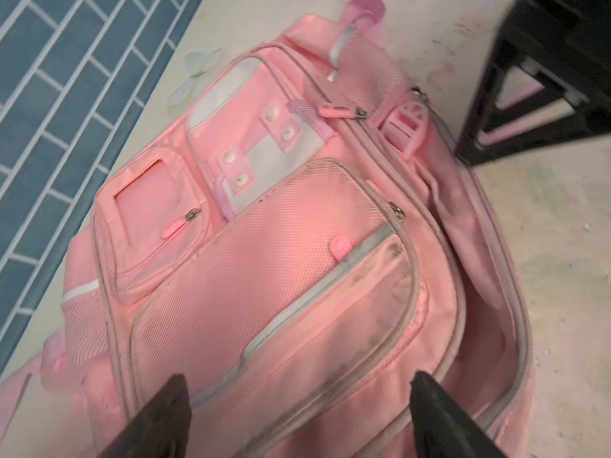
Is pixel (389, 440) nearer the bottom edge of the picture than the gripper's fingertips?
yes
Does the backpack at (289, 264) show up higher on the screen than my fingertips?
yes
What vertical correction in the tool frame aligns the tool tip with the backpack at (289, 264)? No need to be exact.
down by 39 millimeters
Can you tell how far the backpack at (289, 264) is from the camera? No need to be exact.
204 millimeters
